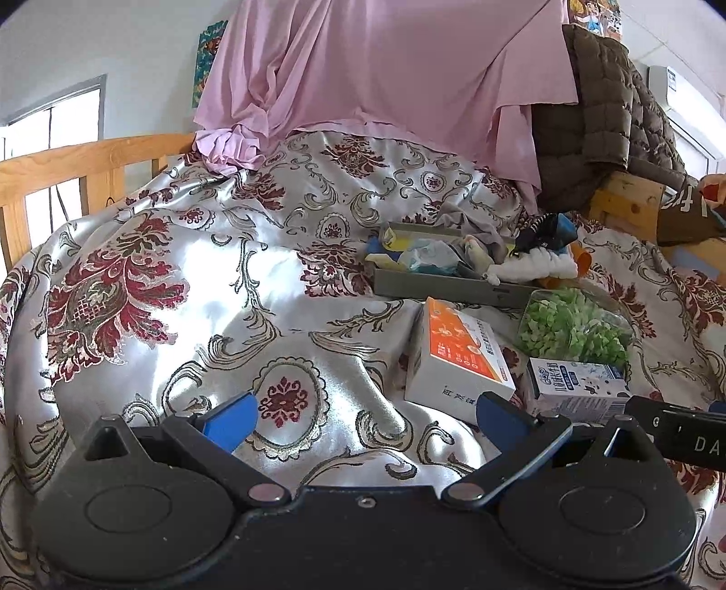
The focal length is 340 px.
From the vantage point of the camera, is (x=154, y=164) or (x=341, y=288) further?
(x=154, y=164)

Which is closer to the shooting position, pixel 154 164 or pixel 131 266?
pixel 131 266

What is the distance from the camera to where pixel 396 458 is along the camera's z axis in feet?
0.621

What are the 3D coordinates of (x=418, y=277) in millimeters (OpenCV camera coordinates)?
(65, -45, 428)

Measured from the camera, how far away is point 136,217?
0.305 metres

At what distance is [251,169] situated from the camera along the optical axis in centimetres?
75.0

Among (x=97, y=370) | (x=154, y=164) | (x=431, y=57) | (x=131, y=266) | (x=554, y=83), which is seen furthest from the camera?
(x=431, y=57)

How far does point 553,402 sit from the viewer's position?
269mm

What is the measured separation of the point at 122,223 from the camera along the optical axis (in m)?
0.316

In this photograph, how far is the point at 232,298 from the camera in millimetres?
320

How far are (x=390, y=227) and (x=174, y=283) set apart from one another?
1.534 feet

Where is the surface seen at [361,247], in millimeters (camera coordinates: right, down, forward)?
(-9, -106, 540)

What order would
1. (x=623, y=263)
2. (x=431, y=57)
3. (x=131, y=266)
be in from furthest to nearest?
1. (x=431, y=57)
2. (x=623, y=263)
3. (x=131, y=266)

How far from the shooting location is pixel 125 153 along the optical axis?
0.461 metres

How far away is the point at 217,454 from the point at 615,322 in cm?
43.6

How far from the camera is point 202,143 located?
70.8 centimetres

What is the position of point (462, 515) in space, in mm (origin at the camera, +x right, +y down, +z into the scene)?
(18, 39, 54)

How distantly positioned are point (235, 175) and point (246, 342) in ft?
1.485

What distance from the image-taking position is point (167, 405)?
0.659 ft

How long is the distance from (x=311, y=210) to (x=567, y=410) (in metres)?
0.546

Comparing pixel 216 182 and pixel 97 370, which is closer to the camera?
pixel 97 370

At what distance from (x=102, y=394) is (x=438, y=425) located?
0.235 meters

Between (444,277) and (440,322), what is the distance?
0.442ft
